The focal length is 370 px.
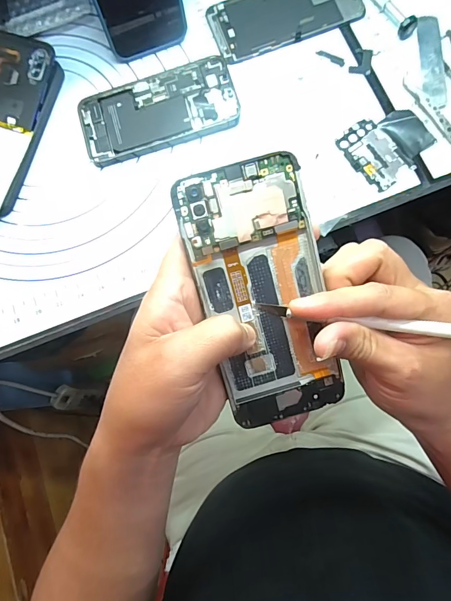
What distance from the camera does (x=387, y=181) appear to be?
331 mm

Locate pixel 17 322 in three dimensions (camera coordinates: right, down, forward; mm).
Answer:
(-184, 20, 322)

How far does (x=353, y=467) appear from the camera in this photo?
38.8 cm

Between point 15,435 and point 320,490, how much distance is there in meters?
0.505

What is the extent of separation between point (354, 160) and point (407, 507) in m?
0.301

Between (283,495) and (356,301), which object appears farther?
(283,495)

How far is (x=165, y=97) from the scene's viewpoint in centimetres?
35.3

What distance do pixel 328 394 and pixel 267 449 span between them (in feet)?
0.970

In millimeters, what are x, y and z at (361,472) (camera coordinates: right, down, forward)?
(138, 176, 373)

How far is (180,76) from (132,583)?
42.4 cm

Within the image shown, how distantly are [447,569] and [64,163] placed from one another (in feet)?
1.425

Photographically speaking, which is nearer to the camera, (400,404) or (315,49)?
(400,404)

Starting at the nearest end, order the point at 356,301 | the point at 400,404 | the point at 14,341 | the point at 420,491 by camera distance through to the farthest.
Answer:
the point at 356,301
the point at 400,404
the point at 14,341
the point at 420,491

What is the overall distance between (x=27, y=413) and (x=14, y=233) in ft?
1.362

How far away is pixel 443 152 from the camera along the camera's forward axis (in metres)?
0.334

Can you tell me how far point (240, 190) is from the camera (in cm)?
20.8

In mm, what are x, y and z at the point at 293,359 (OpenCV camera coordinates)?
(43, 37, 231)

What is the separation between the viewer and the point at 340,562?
0.767ft

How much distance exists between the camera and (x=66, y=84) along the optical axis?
364 mm

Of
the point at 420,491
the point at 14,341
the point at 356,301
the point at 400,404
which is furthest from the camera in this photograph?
the point at 420,491

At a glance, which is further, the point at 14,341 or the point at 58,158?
the point at 58,158

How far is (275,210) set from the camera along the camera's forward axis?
0.692ft

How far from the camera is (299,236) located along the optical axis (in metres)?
0.219
